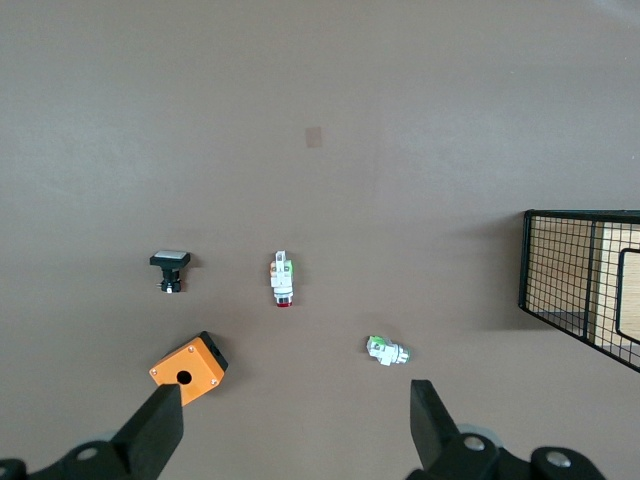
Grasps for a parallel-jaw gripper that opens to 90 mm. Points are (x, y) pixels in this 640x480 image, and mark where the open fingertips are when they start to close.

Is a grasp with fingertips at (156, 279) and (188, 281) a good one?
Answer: Yes

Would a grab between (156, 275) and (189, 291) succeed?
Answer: Yes

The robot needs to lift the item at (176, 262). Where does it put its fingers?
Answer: [[168, 297], [174, 244]]

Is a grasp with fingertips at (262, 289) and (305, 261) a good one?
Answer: Yes

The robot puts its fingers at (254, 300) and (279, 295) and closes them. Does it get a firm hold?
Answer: No

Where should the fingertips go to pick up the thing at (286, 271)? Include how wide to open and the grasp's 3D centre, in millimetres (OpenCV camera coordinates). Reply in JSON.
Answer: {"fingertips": [[267, 278], [298, 276]], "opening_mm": 49, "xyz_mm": [-62, 51, 596]}

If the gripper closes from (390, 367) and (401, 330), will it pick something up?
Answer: Yes

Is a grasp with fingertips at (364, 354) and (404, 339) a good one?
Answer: Yes

